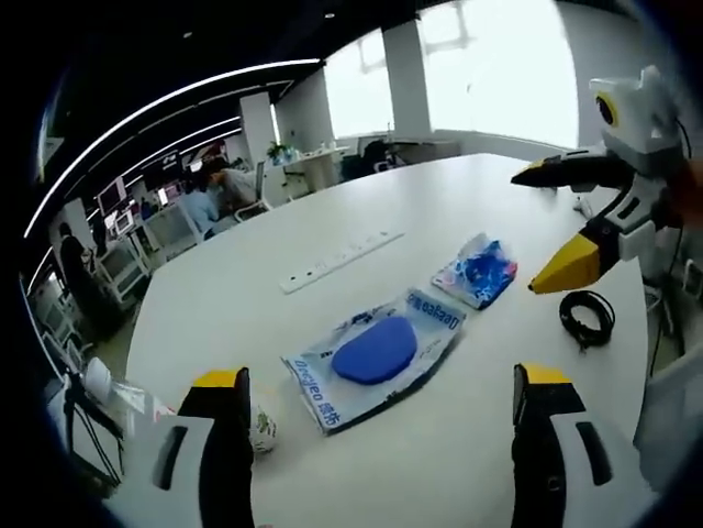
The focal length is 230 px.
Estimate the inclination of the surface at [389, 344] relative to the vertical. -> 88°
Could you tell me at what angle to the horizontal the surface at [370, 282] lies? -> 0°
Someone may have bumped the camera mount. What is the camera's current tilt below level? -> 32°
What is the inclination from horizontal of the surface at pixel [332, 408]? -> 16°
